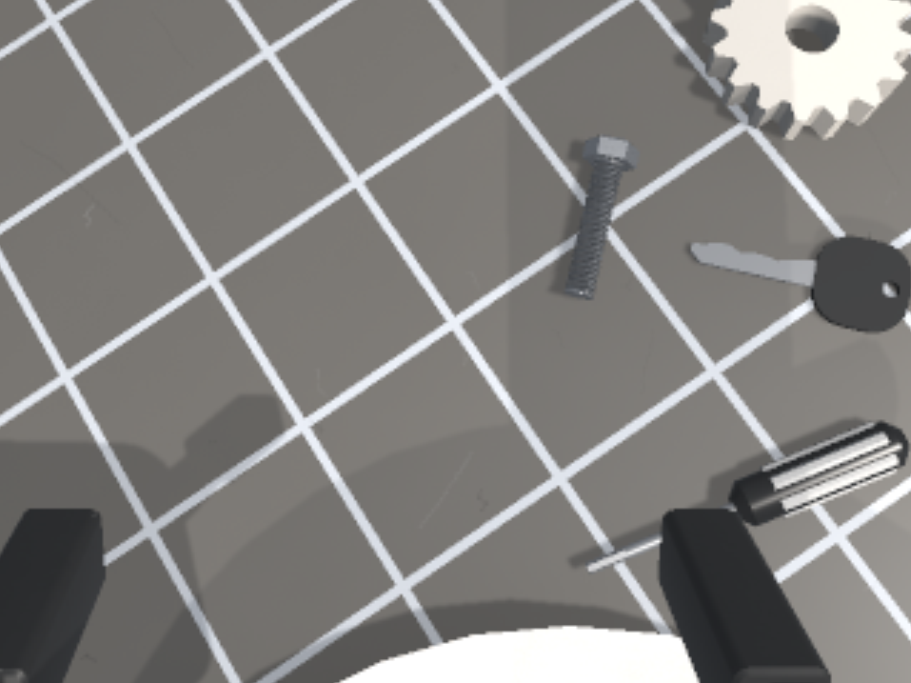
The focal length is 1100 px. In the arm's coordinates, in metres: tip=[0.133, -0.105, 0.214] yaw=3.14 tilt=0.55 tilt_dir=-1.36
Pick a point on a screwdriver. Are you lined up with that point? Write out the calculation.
Screwdriver: at (801, 481)
Where the gripper would land: (460, 523)
Offset right in the picture ≈ 0.081 m
Offset up in the picture ≈ 0.010 m
Picture right, in the arm's axes = (cos(yaw), sin(yaw)) = (cos(3.14), sin(3.14)) = (-1.000, 0.002)
Picture up, in the arm's axes = (-sin(yaw), cos(yaw)) = (-0.002, -1.000)
Move = offset right × picture right + offset up × picture up = 0.081 × (-1.000, 0.002) + 0.010 × (-0.002, -1.000) = (-0.081, -0.010) m
Target = tip + move = (0.133, -0.105) + (-0.081, -0.010) = (0.052, -0.115) m
Distance to move = √((-0.081)² + (-0.010)²) = 0.082 m
Lined up (within 0.02 m)? 0.082 ≥ 0.02, so no
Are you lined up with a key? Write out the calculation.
Key: at (832, 278)
Where the gripper would land: (460, 523)
Offset right in the picture ≈ 0.096 m
Offset up in the picture ≈ 0.060 m
Picture right, in the arm's axes = (cos(yaw), sin(yaw)) = (cos(3.14), sin(3.14)) = (-1.000, 0.002)
Picture up, in the arm's axes = (-sin(yaw), cos(yaw)) = (-0.002, -1.000)
Move = offset right × picture right + offset up × picture up = 0.096 × (-1.000, 0.002) + 0.060 × (-0.002, -1.000) = (-0.096, -0.060) m
Target = tip + move = (0.133, -0.105) + (-0.096, -0.060) = (0.037, -0.165) m
Distance to move = √((-0.096)² + (-0.060)²) = 0.113 m
Lined up (within 0.02 m)? 0.113 ≥ 0.02, so no
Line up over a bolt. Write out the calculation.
Bolt: at (598, 210)
Where the gripper would land: (460, 523)
Offset right in the picture ≈ 0.038 m
Offset up in the picture ≈ 0.078 m
Picture right, in the arm's axes = (cos(yaw), sin(yaw)) = (cos(3.14), sin(3.14)) = (-1.000, 0.002)
Picture up, in the arm's axes = (-sin(yaw), cos(yaw)) = (-0.002, -1.000)
Move = offset right × picture right + offset up × picture up = 0.038 × (-1.000, 0.002) + 0.078 × (-0.002, -1.000) = (-0.038, -0.078) m
Target = tip + move = (0.133, -0.105) + (-0.038, -0.078) = (0.095, -0.183) m
Distance to move = √((-0.038)² + (-0.078)²) = 0.087 m
Lined up already (within 0.02 m)? 0.087 ≥ 0.02, so no
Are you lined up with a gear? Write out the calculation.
Gear: at (818, 10)
Where the gripper would land: (460, 523)
Offset right in the picture ≈ 0.097 m
Offset up in the picture ≈ 0.130 m
Picture right, in the arm's axes = (cos(yaw), sin(yaw)) = (cos(3.14), sin(3.14)) = (-1.000, 0.002)
Picture up, in the arm's axes = (-sin(yaw), cos(yaw)) = (-0.002, -1.000)
Move = offset right × picture right + offset up × picture up = 0.097 × (-1.000, 0.002) + 0.130 × (-0.002, -1.000) = (-0.097, -0.130) m
Target = tip + move = (0.133, -0.105) + (-0.097, -0.130) = (0.036, -0.235) m
Distance to move = √((-0.097)² + (-0.130)²) = 0.162 m
Lined up (within 0.02 m)? 0.162 ≥ 0.02, so no
